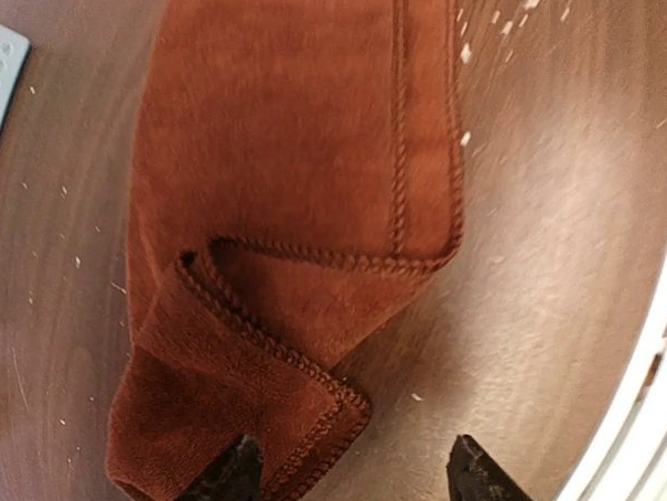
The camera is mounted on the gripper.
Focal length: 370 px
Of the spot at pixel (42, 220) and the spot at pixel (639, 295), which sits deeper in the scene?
The spot at pixel (42, 220)

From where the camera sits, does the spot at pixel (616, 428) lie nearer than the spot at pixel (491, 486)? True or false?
False

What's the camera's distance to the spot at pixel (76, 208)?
Roughly 18.8 centimetres

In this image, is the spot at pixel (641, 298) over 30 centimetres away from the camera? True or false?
False

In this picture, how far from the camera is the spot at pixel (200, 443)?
Roughly 12.8 centimetres

